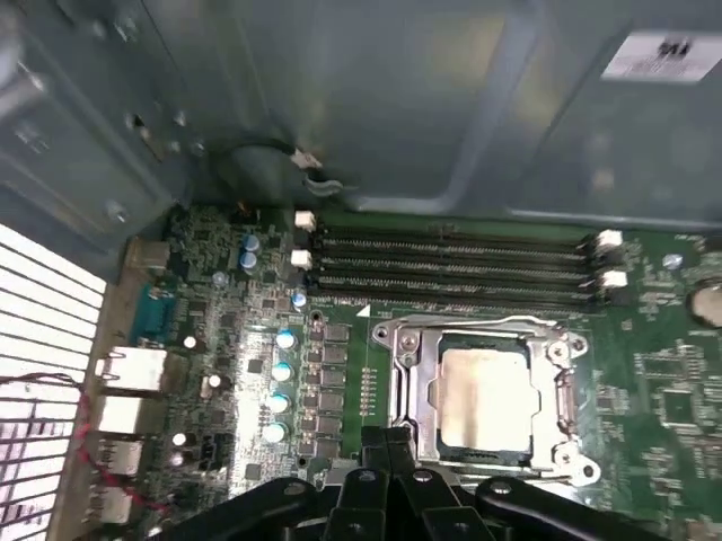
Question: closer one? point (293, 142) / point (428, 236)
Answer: point (293, 142)

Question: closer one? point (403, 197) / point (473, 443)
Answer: point (473, 443)

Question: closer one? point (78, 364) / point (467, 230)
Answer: point (78, 364)

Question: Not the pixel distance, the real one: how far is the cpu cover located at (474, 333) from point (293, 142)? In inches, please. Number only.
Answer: 4.7

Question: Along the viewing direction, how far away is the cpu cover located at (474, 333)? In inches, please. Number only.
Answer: 8.3

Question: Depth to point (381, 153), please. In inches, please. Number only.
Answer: 7.6

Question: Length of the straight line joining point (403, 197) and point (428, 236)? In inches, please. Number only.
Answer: 0.9

